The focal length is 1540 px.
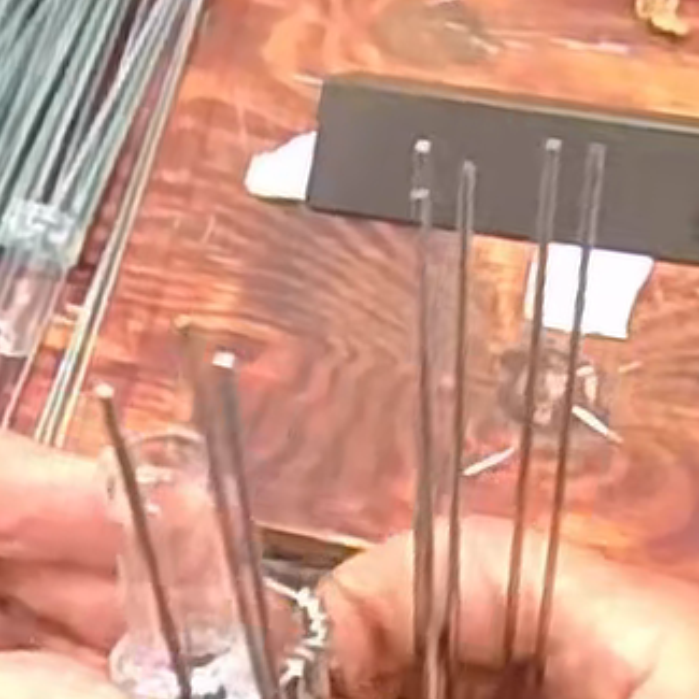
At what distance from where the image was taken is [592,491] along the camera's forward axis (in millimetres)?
411

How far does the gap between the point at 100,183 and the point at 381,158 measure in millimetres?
84

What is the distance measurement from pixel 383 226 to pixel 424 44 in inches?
2.86

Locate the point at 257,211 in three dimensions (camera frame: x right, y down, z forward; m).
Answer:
(-0.027, -0.041, 0.471)

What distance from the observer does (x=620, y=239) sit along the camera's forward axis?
1.475 ft

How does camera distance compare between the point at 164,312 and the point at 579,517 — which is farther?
the point at 164,312

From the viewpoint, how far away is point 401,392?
0.44 m

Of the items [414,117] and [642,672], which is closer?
[642,672]

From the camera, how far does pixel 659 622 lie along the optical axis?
23.9cm

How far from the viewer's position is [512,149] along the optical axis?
0.46 m

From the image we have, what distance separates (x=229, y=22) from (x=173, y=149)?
0.05 metres

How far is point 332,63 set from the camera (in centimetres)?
50.2

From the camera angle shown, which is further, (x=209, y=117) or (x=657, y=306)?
(x=209, y=117)

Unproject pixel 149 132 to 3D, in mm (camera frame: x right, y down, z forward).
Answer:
(-61, -66, 482)

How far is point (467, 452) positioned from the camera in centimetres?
42.2

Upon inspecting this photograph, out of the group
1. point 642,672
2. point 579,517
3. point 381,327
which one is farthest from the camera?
point 381,327

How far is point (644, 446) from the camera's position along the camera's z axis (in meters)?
0.42

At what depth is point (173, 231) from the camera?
0.47 metres

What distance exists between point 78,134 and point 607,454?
0.19m

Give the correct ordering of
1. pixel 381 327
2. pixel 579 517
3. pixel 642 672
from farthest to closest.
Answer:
pixel 381 327, pixel 579 517, pixel 642 672

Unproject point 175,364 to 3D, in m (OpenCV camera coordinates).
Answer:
(-0.049, 0.004, 0.445)

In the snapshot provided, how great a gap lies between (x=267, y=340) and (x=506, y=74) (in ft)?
0.39
